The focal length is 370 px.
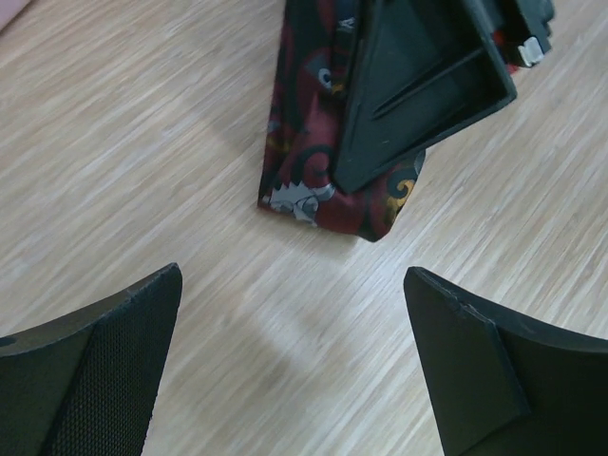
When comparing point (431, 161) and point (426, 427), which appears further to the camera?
point (431, 161)

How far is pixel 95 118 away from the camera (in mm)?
220

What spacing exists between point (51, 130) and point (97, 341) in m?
0.18

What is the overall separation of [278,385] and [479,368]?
0.425 feet

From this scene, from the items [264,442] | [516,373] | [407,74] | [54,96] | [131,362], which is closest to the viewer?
[516,373]

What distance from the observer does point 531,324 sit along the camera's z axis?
0.09 m

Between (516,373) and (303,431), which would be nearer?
(516,373)

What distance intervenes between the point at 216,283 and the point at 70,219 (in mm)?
87

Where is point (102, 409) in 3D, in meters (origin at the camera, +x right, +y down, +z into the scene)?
(-0.048, 0.042, 0.087)

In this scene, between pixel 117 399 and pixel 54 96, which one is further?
pixel 54 96

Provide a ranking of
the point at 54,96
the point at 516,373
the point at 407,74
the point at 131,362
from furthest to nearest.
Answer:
1. the point at 54,96
2. the point at 407,74
3. the point at 131,362
4. the point at 516,373

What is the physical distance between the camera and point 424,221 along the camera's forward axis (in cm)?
23.8

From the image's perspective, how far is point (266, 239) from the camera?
21.9cm

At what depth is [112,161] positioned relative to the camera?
216mm

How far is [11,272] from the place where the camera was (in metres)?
0.19

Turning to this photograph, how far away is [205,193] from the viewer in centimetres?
22.0

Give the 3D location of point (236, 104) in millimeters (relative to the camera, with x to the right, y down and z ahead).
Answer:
(-44, -80, 237)

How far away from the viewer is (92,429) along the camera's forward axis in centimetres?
8.3

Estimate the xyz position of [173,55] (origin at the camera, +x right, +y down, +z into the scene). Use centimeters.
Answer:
(-8.5, -11.3, 23.9)

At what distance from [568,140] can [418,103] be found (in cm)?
18.8

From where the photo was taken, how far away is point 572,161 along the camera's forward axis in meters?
0.27

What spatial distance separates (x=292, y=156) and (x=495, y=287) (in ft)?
0.51

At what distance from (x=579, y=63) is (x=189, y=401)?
371 millimetres
